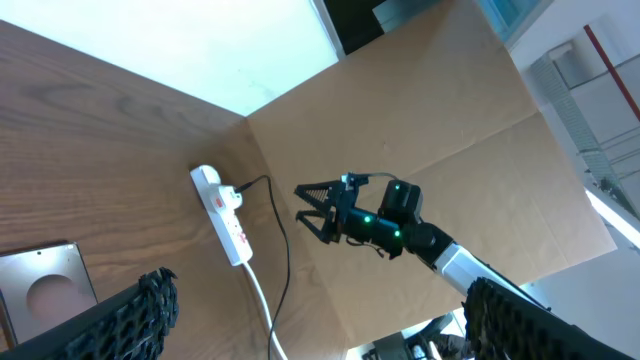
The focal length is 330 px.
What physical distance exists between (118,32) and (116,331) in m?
0.589

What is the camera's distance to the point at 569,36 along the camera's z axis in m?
2.451

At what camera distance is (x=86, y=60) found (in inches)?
20.32

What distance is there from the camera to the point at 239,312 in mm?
583

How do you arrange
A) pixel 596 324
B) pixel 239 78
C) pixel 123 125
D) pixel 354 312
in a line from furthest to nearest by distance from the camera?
pixel 596 324
pixel 354 312
pixel 239 78
pixel 123 125

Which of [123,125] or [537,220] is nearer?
[123,125]

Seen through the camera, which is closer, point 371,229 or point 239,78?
point 371,229

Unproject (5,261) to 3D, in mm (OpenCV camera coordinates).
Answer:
(-286, 74, 290)

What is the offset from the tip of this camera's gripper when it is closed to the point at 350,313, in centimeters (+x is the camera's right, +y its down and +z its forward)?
(9.0, 38.4, 91.8)

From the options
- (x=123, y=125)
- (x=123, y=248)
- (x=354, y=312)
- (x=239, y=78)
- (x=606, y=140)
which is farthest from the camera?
(x=606, y=140)

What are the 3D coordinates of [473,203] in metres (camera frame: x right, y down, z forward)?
(0.426, 0.066, 0.910)

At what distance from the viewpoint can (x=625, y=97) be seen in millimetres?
2371

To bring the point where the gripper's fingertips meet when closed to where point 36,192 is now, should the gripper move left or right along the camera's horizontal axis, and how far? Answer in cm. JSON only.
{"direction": "left", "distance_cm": 31.2}

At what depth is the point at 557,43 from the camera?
8.261ft

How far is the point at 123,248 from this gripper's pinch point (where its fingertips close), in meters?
0.419

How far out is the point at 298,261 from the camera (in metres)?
0.937

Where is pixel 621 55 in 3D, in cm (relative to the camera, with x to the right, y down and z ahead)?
(211.0, -87.7, 226.7)

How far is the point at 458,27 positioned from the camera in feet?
2.949

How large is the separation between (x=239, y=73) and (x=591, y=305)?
346.1 cm

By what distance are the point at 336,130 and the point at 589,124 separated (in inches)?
102.72

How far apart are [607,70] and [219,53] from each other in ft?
9.583

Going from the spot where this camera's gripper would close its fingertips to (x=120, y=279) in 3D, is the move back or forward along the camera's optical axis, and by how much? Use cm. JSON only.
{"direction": "forward", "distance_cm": 30.1}

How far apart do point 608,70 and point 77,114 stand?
10.484 feet

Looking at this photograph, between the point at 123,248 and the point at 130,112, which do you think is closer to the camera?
the point at 123,248

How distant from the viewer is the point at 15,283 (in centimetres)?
29.0

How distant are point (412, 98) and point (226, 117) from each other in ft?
1.777

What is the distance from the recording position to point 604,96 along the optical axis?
245.4cm
